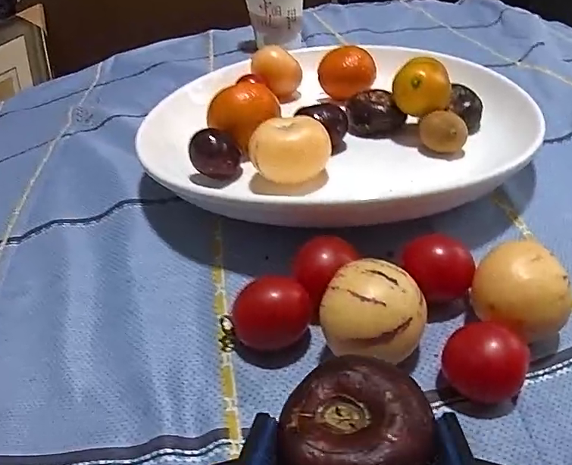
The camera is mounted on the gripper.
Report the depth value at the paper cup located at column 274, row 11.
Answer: about 49.0 cm
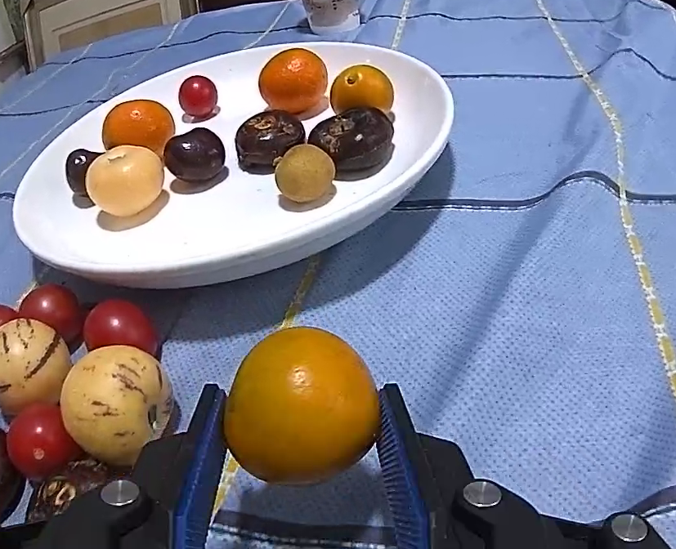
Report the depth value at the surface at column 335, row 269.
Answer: about 22.1 cm
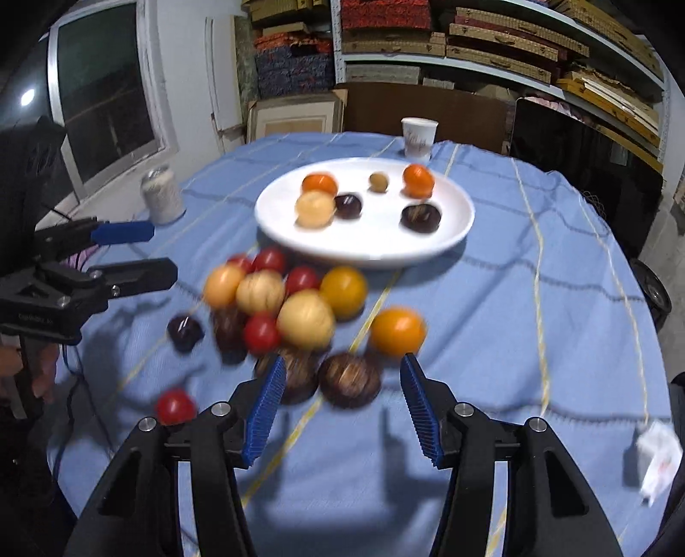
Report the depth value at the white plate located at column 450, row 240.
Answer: about 22.2 cm
